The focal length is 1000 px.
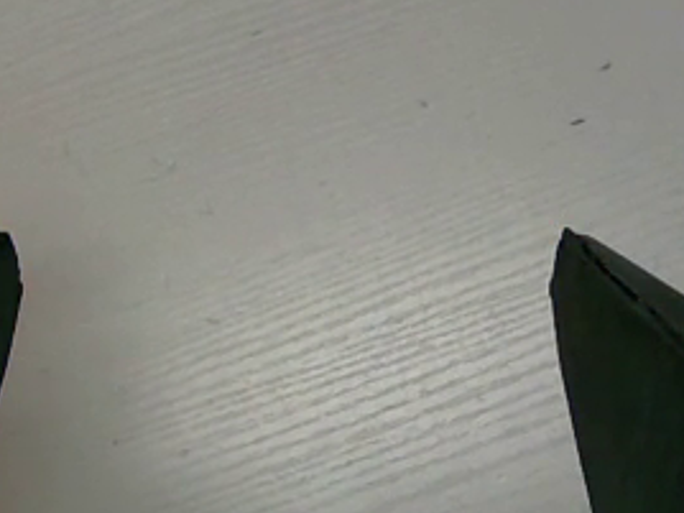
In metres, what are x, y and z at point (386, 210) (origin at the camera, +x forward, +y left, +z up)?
(0.332, -0.015, 0.016)

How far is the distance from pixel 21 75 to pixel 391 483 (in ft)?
0.672

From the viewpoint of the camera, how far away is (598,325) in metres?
0.128

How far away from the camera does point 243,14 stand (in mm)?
364

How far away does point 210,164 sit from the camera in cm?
35.0

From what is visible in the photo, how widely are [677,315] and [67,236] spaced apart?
277mm

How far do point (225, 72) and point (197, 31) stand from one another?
21 millimetres

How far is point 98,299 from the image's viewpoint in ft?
1.130

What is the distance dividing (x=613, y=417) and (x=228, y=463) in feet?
0.706

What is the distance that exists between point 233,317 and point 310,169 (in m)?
0.056

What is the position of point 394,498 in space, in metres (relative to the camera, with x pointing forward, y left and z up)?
(0.308, -0.015, -0.072)

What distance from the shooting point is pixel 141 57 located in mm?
367

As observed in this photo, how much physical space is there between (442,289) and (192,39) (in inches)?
5.23

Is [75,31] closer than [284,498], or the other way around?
[284,498]

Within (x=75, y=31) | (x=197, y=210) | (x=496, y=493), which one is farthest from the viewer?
(x=75, y=31)

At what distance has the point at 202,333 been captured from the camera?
334mm

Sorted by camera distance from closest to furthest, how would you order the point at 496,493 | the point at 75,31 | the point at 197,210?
the point at 496,493 < the point at 197,210 < the point at 75,31

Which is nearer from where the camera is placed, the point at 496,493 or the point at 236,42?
the point at 496,493

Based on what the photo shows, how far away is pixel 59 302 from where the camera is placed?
0.347 meters

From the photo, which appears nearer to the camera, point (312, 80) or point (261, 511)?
point (261, 511)

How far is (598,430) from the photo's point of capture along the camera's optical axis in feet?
0.426

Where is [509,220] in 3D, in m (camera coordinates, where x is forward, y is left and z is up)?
(0.323, -0.054, 0.012)

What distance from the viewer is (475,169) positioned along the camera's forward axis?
0.330m
